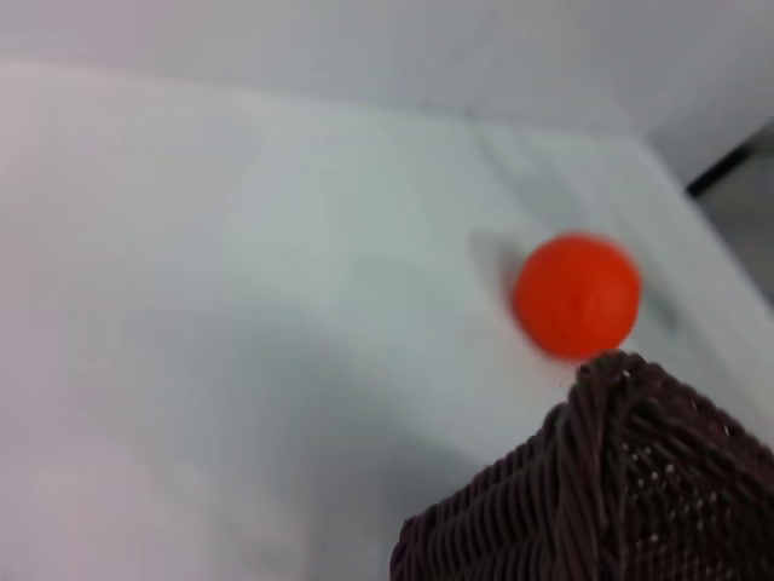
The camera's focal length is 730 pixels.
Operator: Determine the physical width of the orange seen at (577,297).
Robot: That'd be about 7.7 cm.
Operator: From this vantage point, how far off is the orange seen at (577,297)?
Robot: It's 45.3 cm away.
